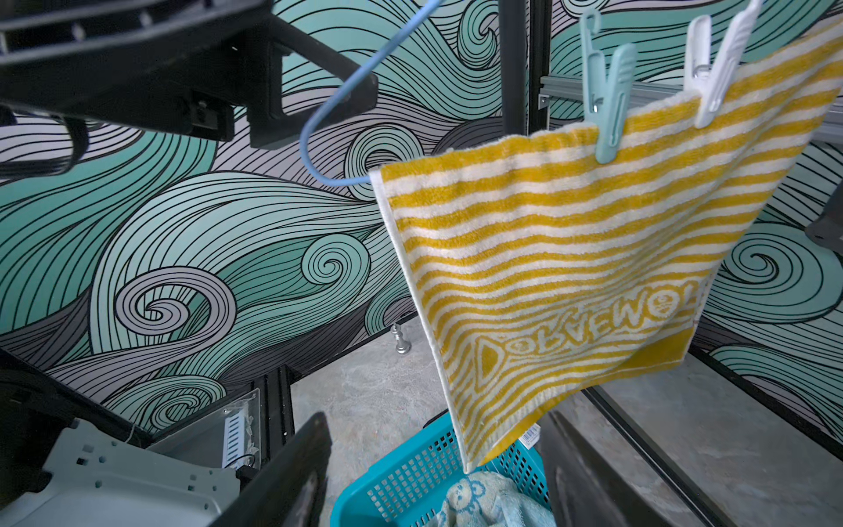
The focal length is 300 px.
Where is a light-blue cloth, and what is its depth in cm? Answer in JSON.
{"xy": [484, 502], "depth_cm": 40.3}
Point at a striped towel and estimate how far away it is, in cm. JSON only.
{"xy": [560, 257], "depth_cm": 20.6}
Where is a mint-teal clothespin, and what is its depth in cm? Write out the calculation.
Position in the image: (604, 92)
Edge pixels: (582, 86), (631, 84)
Apparent size = √((631 − 582)² + (86 − 84)²) = 49 px
Real size ≈ 2.6 cm
Depth = focal length × real size ÷ apparent size = 300 × 2.6 ÷ 49 = 15.9 cm
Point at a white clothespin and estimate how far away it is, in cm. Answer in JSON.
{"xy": [707, 79], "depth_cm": 17.6}
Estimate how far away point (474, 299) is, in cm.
21.1
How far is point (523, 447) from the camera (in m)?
0.386
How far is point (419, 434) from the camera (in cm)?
42.8
